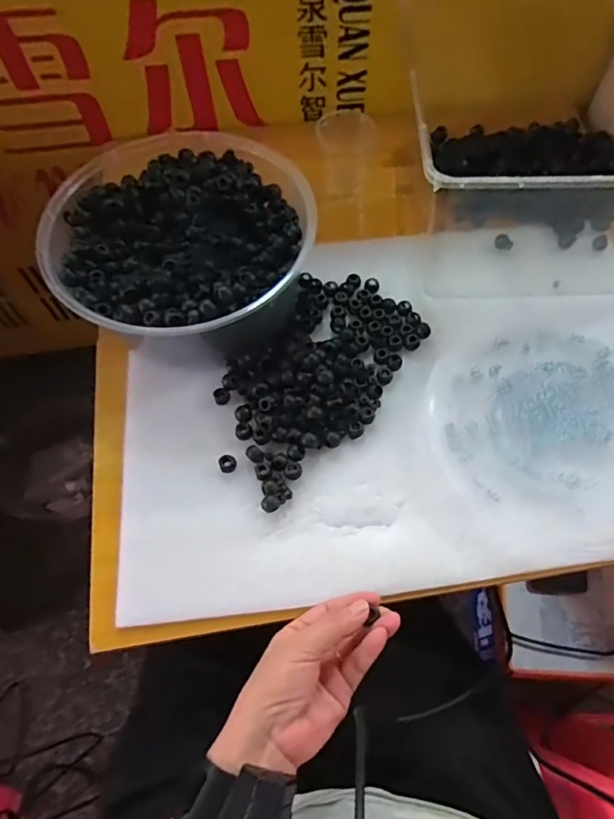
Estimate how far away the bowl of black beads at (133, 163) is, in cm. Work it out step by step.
Edges: (35, 236), (315, 234)
Real span ≈ 28.6 cm
Span in the image = √((315 − 35)² + (236 − 234)²) = 280 px
Focal length ≈ 520 px
Distance from the camera = focal length × real span / span in the image = 520 × 28.6 / 280 = 53.1 cm
